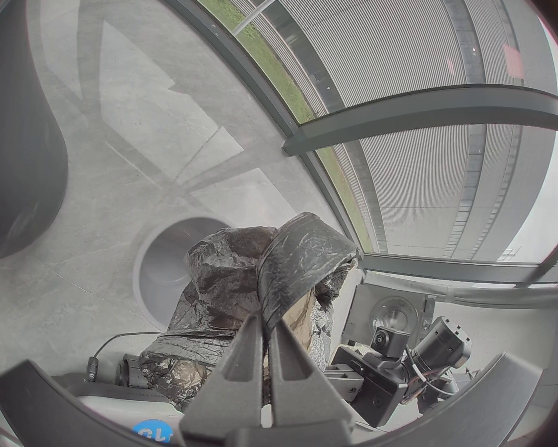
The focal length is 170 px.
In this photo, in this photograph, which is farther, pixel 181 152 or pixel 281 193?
pixel 281 193

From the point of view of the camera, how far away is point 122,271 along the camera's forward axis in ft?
1.083

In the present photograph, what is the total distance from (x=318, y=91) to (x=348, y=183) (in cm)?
58.3

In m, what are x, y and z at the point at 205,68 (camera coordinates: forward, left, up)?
(0.469, 0.258, 0.581)

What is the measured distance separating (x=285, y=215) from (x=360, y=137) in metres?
0.467

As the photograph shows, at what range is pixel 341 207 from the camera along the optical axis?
1222 mm

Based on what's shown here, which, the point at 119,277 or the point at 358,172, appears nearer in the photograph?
the point at 119,277

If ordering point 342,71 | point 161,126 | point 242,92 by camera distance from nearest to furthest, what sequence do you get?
point 161,126
point 342,71
point 242,92

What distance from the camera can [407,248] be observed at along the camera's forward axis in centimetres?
135.5

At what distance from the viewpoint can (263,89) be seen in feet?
2.080

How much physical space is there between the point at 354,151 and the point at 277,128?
41.1 cm

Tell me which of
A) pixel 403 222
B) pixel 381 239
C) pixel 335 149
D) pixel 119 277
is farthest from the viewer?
pixel 381 239

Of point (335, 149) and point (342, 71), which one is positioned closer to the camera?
point (342, 71)

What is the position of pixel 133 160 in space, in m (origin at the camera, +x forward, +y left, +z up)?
(0.345, 0.382, 0.168)

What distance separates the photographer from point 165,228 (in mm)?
229

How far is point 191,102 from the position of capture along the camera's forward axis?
45.2cm

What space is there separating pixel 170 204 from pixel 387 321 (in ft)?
6.522

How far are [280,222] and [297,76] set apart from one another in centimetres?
65.0

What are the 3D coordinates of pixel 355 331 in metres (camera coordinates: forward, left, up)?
(1.522, -0.801, -1.088)

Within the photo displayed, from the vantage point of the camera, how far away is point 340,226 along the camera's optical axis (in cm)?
133.5

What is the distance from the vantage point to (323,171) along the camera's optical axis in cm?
100.8

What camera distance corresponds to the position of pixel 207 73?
47.8cm

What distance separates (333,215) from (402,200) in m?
0.475
